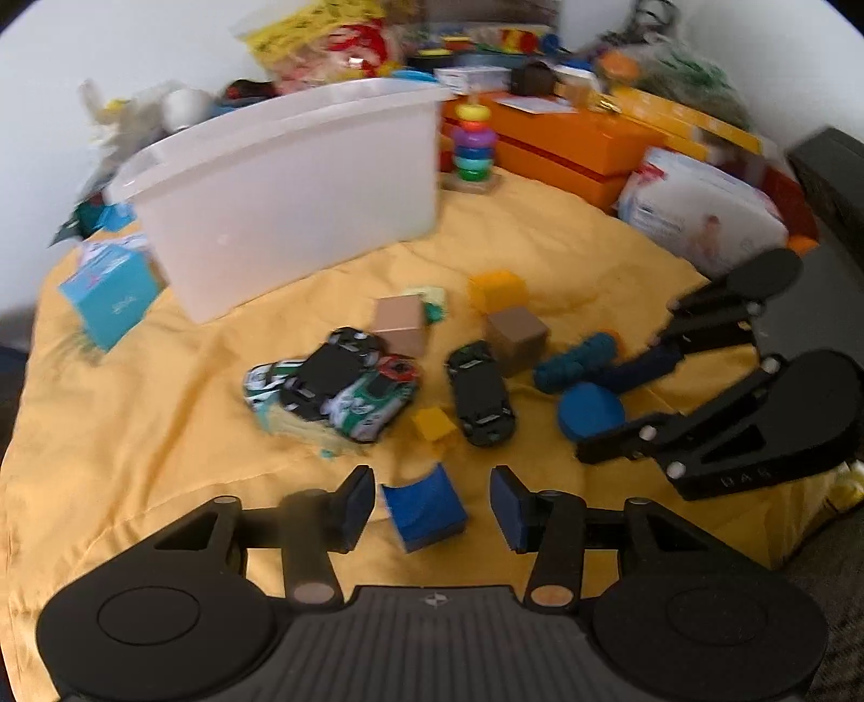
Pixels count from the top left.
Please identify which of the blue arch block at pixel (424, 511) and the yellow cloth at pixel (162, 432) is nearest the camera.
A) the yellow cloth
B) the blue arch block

B) the blue arch block

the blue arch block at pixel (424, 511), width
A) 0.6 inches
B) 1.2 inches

B) 1.2 inches

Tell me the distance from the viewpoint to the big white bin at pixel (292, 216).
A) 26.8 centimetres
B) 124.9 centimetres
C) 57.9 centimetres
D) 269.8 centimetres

A) 26.8 centimetres

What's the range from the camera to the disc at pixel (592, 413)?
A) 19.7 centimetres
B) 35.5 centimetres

A) 19.7 centimetres

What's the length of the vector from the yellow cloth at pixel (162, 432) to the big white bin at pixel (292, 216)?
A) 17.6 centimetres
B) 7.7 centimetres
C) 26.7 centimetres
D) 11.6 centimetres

A) 17.6 centimetres

